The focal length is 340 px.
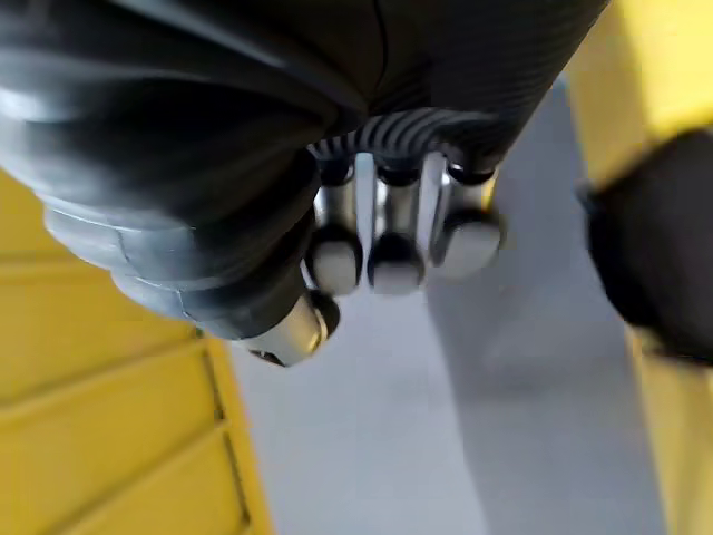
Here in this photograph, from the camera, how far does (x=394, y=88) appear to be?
70 mm

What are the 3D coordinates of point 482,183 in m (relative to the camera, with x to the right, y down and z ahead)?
(0.043, -0.031, 0.108)

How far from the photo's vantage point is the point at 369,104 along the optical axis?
0.227ft

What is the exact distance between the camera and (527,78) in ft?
0.22

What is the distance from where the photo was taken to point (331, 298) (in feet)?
0.38

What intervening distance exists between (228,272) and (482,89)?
65mm

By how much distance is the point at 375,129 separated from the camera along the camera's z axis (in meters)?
0.08

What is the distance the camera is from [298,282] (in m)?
0.08

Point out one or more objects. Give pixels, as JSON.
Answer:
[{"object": "dark housing", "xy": [657, 256]}]

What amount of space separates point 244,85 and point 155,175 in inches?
0.73

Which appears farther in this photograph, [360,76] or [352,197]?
[352,197]

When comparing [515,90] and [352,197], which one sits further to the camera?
[352,197]

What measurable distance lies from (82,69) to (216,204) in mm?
22

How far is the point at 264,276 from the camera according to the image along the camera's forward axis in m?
0.07

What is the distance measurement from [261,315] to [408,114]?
5.8 centimetres

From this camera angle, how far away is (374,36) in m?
0.06

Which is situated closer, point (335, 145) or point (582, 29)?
point (582, 29)

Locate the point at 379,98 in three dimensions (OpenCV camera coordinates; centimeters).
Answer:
(0.7, -3.8, 7.1)
